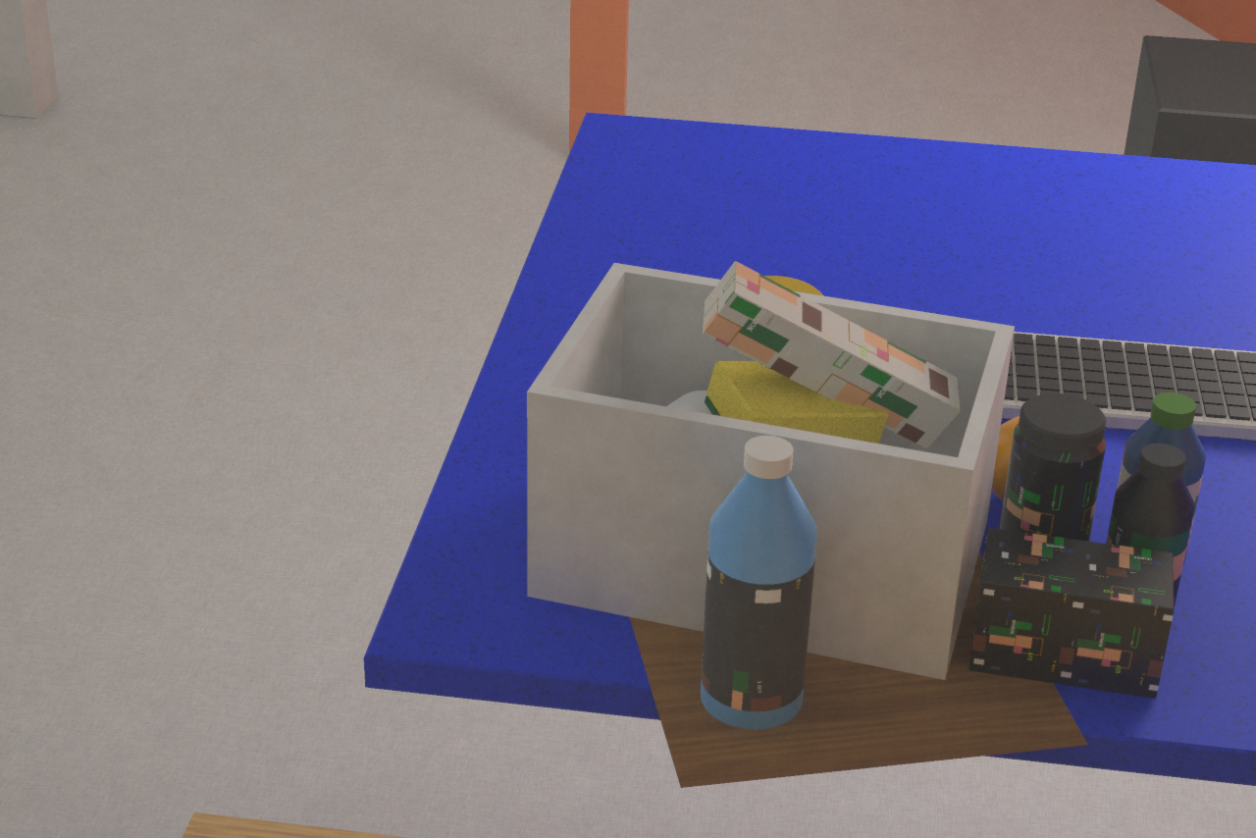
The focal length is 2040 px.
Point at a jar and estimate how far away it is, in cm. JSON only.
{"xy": [1055, 467], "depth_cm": 139.9}
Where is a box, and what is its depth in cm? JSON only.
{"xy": [829, 353], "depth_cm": 139.9}
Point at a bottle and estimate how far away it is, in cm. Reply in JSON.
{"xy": [758, 594], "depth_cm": 128.1}
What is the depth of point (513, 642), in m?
1.411
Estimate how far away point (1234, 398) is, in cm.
168.4
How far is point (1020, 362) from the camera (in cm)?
172.7
